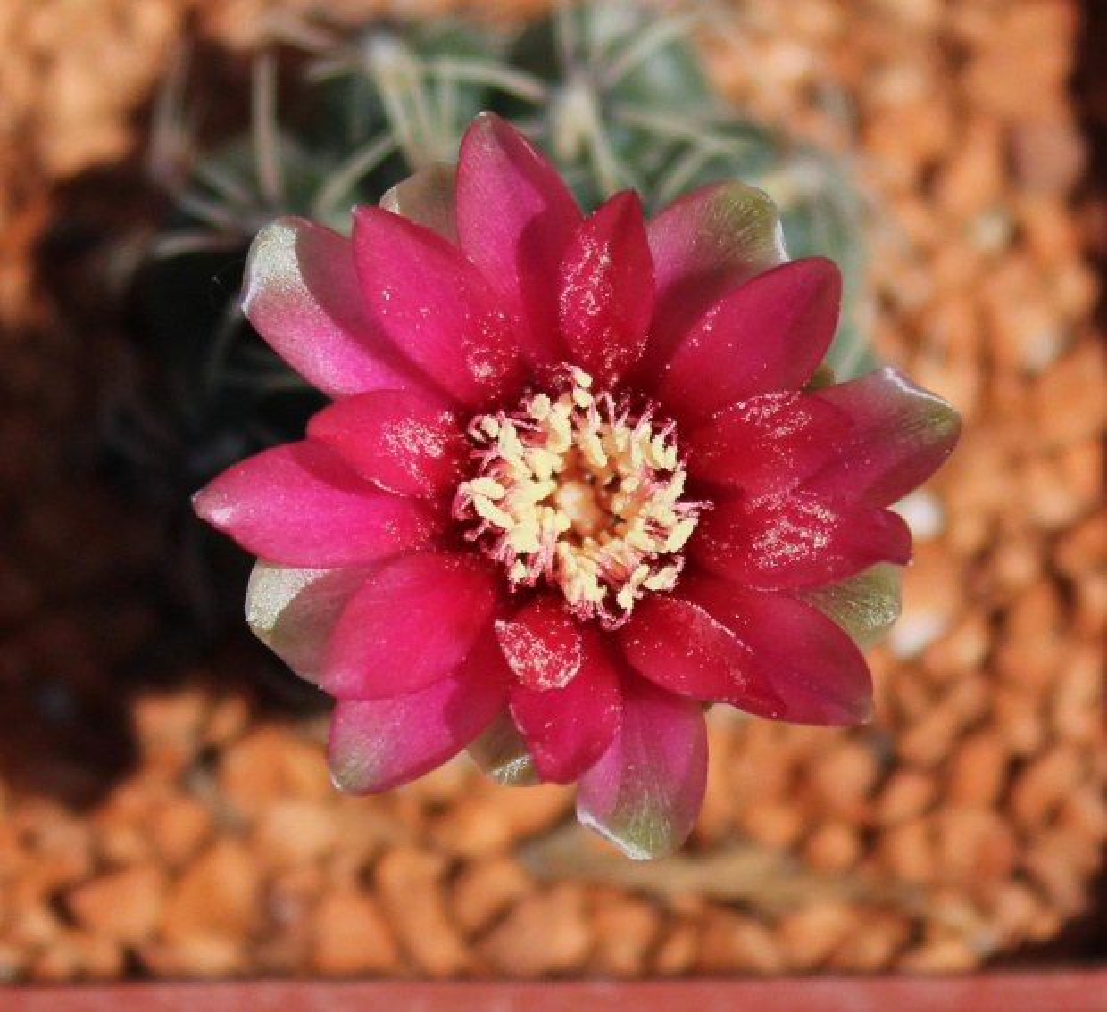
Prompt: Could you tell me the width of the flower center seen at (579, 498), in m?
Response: 0.015 m

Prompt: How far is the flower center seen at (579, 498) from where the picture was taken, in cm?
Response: 12.3 cm

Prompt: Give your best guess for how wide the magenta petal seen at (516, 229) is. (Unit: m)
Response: 0.007 m

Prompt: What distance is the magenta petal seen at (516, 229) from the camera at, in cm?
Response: 10.6 cm

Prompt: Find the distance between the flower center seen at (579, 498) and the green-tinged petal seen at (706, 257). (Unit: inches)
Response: 0.8 in

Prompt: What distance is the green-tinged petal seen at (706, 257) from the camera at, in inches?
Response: 4.3 in

